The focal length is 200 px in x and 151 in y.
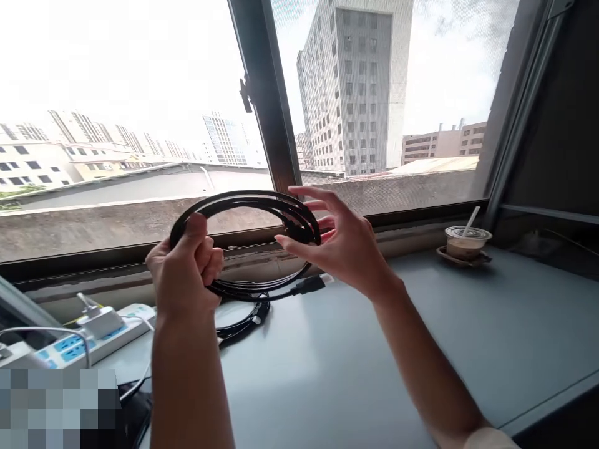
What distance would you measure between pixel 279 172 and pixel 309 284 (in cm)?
35.2

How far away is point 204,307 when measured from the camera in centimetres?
18.3

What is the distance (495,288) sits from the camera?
36.2 cm

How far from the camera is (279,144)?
1.423ft

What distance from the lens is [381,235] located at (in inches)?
22.01

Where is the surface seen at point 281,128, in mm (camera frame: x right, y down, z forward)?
(-36, -264, 420)

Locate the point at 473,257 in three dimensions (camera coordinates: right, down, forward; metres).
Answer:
(0.440, 0.112, 0.437)

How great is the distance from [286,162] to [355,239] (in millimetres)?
363

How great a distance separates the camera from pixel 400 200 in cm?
212.3

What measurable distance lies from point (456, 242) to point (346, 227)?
46.9 cm

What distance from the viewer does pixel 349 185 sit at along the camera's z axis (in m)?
2.182

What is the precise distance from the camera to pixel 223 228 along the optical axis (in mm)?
2129

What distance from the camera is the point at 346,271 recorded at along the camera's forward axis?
16.0cm

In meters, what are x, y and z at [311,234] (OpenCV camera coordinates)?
(0.013, 0.013, 0.207)

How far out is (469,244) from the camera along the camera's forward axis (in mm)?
434
